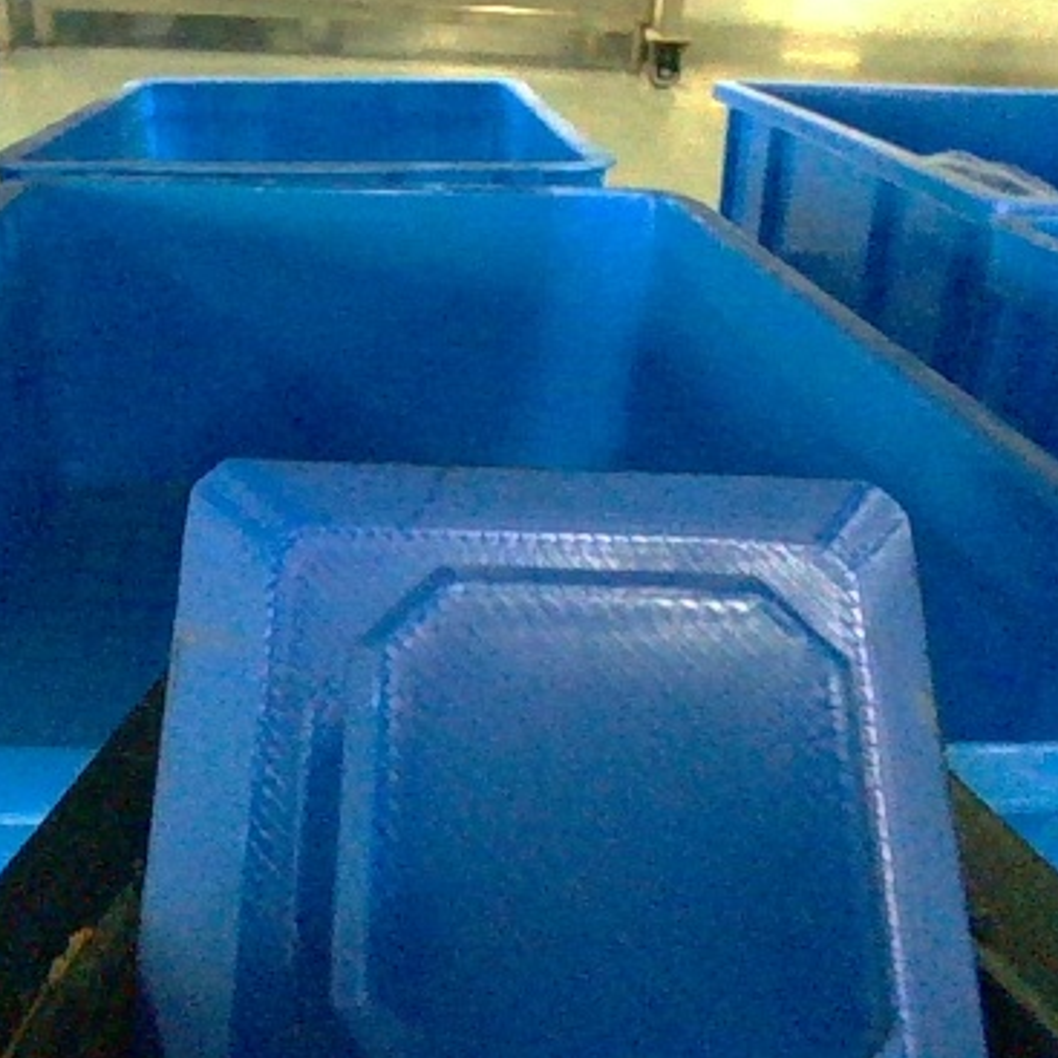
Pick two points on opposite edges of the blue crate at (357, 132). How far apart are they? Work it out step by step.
Physical size ≈ 31.7 cm
Edges: (41, 132), (575, 132)
Size in pixels = 575 - 41 = 534 px
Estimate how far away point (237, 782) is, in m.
0.06
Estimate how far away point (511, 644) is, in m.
0.07
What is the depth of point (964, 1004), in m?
0.07
